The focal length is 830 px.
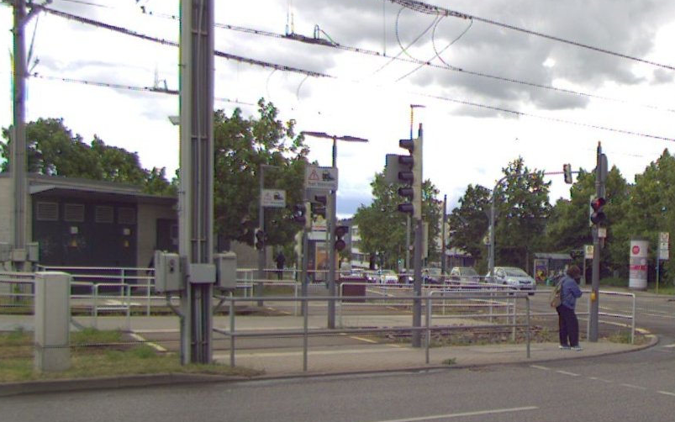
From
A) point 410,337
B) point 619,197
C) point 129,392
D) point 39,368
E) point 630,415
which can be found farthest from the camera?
point 619,197

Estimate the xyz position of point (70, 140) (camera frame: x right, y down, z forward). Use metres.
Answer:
(-15.92, -3.98, 53.54)

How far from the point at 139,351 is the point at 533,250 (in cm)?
6302

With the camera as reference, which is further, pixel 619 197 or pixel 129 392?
pixel 619 197

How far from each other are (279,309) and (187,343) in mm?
10080

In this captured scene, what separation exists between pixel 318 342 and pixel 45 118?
43878 mm

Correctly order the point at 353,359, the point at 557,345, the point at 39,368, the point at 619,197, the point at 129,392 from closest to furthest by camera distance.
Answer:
1. the point at 129,392
2. the point at 39,368
3. the point at 353,359
4. the point at 557,345
5. the point at 619,197

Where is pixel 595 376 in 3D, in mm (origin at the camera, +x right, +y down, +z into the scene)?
(3438, 2112, 10590)

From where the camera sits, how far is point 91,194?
1231 inches

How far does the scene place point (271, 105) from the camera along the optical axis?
34.4 meters

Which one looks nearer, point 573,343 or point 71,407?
point 71,407

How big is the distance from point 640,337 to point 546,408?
8739 mm

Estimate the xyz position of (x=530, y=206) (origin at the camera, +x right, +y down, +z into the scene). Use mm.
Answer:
(18047, -453, 75791)

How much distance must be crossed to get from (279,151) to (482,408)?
2509 cm

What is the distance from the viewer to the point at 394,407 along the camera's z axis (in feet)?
27.4

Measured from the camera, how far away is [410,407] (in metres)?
8.31

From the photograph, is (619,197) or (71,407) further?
(619,197)

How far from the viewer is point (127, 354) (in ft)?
41.4

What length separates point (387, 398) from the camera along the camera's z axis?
8.86 metres

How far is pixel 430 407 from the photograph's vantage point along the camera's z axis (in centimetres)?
826

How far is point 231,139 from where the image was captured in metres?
32.0

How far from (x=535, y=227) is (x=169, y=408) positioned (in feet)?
233

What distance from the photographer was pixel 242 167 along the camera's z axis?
31746 millimetres
